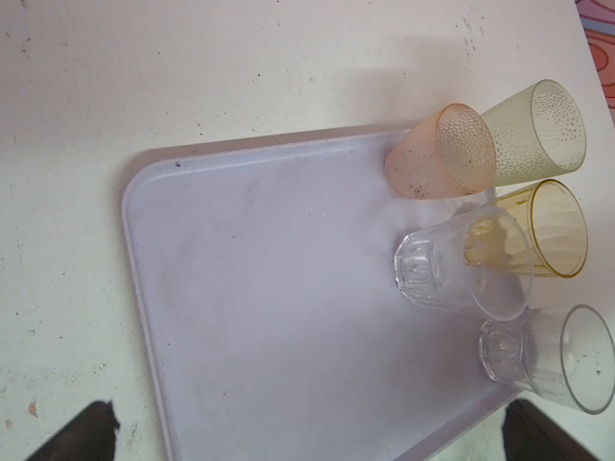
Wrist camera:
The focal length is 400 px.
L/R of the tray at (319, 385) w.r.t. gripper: Right.
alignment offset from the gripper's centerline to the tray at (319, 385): Right: 12mm, down: 178mm.
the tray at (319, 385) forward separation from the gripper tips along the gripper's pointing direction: 160mm.
